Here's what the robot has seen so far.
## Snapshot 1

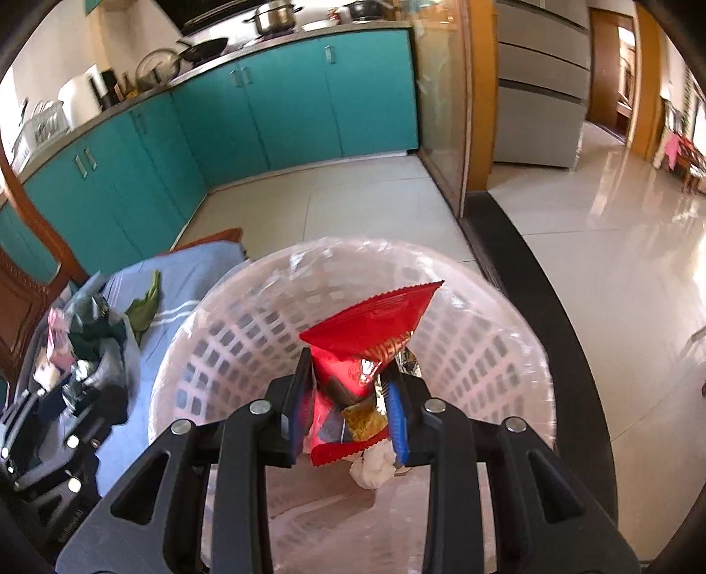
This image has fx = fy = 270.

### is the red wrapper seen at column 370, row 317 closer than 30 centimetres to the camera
Yes

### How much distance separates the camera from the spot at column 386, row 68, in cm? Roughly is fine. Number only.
101

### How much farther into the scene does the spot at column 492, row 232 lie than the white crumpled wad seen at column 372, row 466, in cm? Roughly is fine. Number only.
62

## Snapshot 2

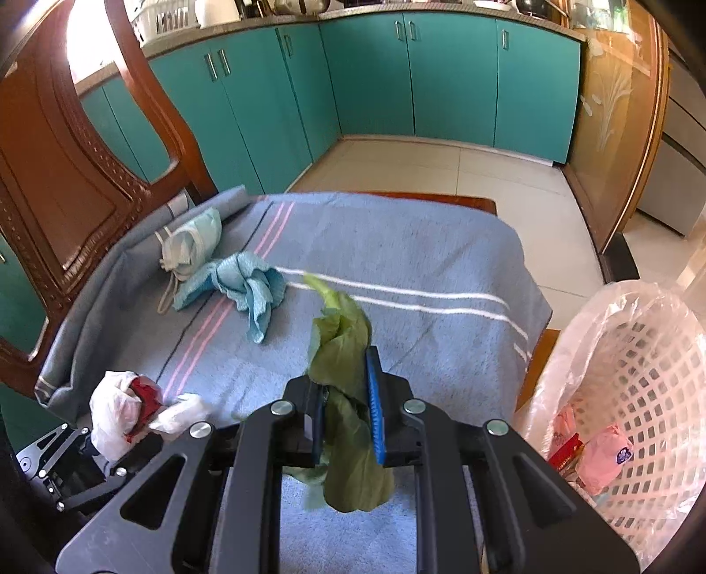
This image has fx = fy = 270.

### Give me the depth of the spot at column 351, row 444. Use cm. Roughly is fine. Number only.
9

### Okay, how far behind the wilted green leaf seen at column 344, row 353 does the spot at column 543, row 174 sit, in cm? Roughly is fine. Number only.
91

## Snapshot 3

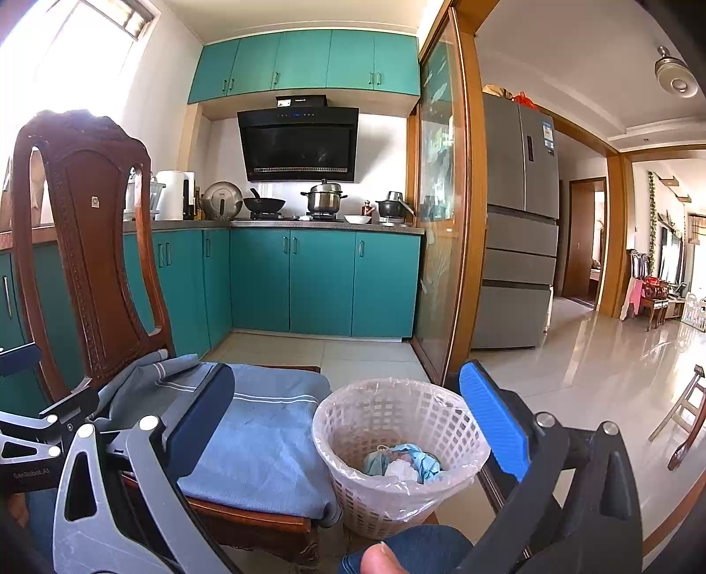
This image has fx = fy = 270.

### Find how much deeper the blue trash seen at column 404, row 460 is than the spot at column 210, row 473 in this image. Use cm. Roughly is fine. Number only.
15

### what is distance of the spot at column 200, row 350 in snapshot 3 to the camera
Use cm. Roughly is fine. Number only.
134

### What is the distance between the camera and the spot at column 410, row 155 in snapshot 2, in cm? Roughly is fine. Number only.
122

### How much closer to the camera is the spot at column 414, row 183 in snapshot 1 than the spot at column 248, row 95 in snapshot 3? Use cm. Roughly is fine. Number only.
38

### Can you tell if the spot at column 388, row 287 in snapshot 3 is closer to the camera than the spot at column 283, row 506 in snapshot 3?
No

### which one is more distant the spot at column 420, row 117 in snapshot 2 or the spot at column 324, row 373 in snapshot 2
spot at column 420, row 117 in snapshot 2

